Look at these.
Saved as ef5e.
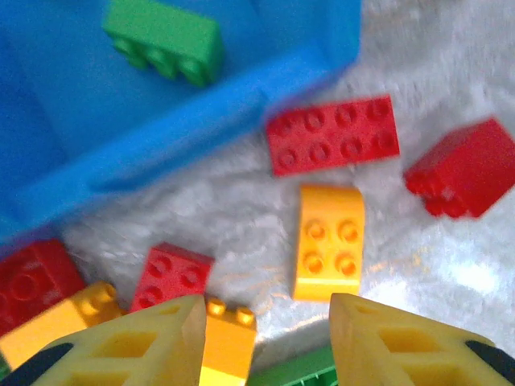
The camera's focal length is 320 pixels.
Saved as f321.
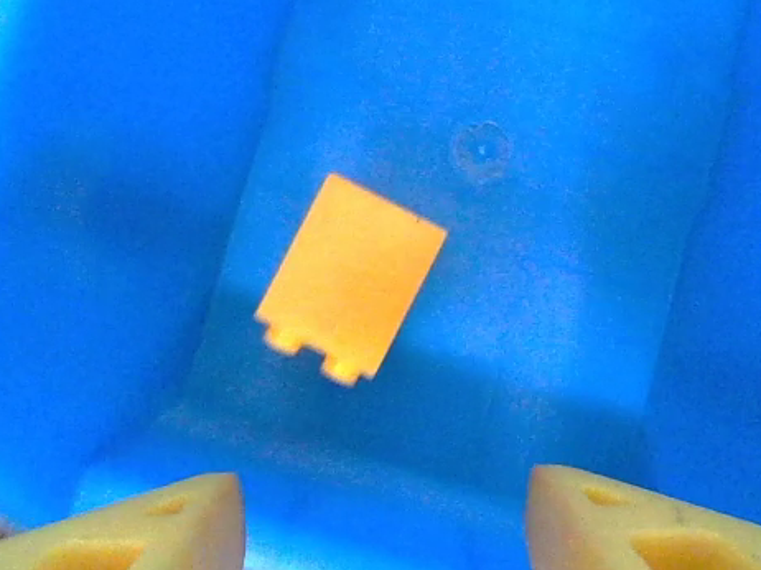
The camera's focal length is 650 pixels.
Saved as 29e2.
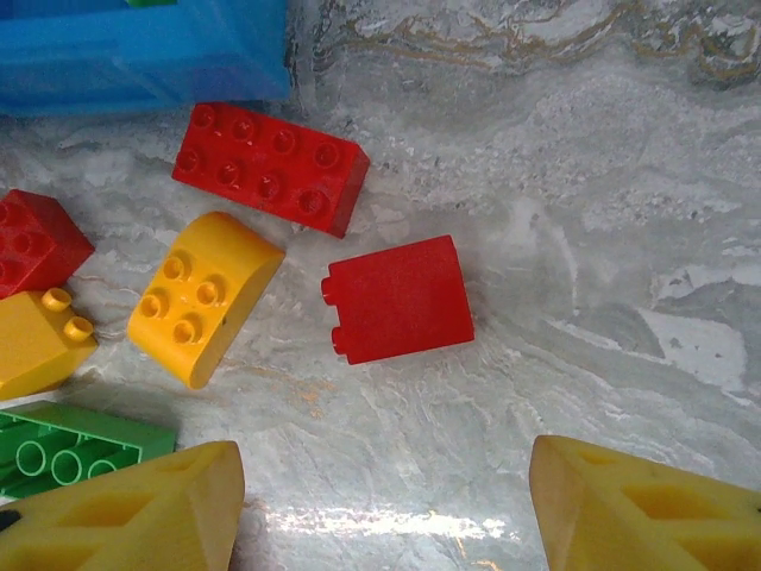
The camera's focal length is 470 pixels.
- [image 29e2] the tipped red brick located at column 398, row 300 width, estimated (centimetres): 4
